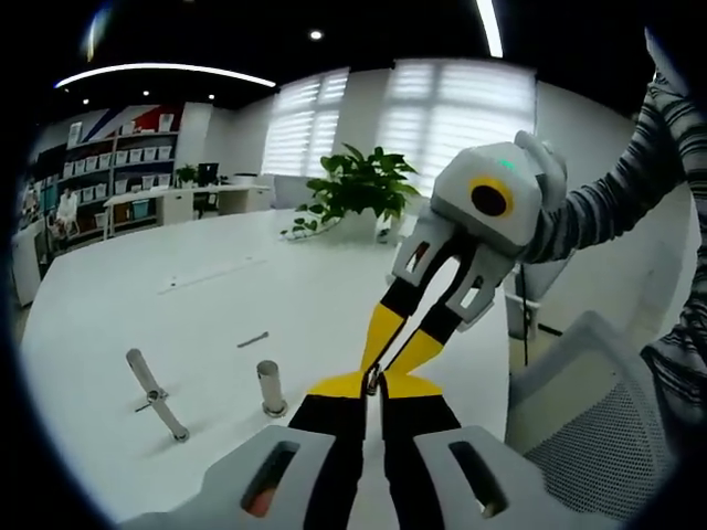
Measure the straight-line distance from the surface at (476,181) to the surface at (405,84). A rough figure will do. 3.07 metres
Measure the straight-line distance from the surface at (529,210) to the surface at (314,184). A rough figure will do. 0.79 metres
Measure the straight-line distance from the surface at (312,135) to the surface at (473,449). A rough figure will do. 3.72 metres
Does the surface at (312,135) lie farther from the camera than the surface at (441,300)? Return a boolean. true
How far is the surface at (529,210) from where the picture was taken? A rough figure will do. 0.11 metres
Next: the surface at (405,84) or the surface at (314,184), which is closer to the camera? the surface at (314,184)
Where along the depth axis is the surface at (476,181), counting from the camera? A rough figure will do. 0.12 metres
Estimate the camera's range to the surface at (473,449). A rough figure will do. 0.05 metres
